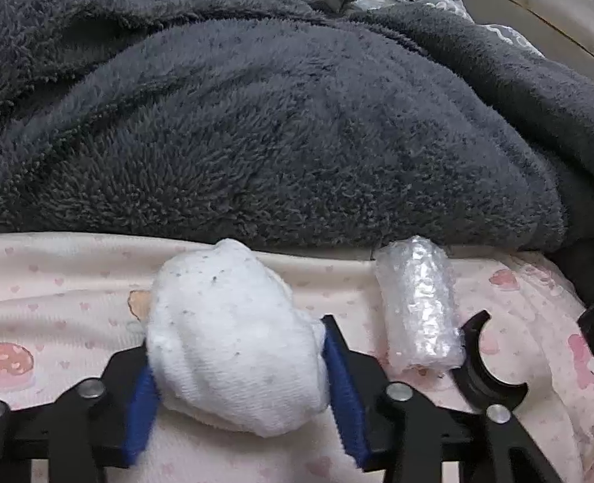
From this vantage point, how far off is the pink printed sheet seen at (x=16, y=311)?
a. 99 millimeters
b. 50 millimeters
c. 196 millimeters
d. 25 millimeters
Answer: a.
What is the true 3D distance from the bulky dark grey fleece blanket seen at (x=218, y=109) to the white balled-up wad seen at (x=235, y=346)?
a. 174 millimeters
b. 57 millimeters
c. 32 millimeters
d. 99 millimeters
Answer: d.
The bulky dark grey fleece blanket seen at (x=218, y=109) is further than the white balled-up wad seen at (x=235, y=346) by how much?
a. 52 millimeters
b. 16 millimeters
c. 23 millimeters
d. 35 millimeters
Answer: a.
